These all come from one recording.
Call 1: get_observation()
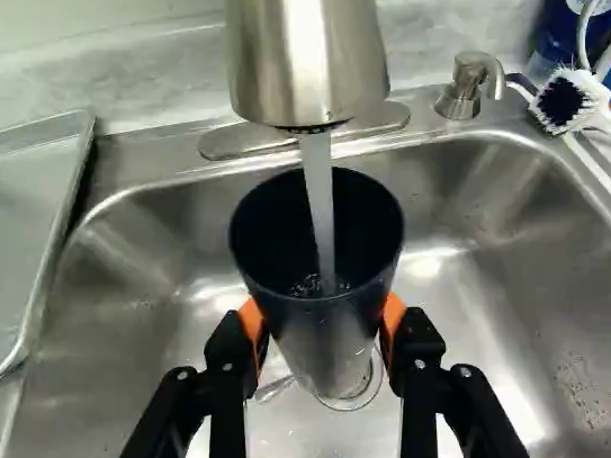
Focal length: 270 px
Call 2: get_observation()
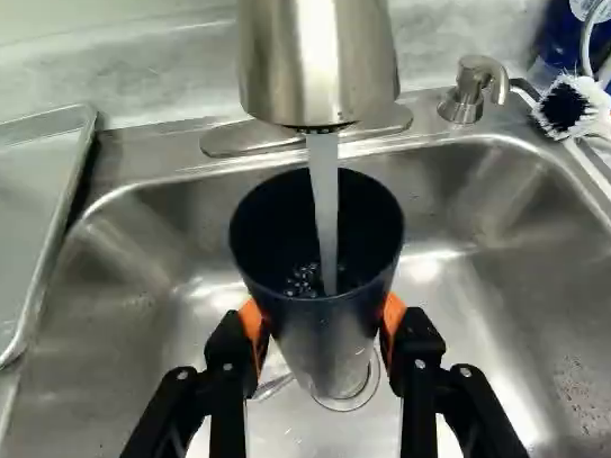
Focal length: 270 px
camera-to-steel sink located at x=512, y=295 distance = 36 centimetres
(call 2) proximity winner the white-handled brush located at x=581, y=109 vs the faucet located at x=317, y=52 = the faucet
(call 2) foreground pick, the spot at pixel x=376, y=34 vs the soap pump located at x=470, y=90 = the spot at pixel x=376, y=34
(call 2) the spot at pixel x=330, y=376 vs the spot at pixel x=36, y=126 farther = the spot at pixel x=36, y=126
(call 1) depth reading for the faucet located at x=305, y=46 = 8 centimetres
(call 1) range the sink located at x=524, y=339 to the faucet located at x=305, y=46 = 44 centimetres
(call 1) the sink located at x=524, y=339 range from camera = 34 centimetres
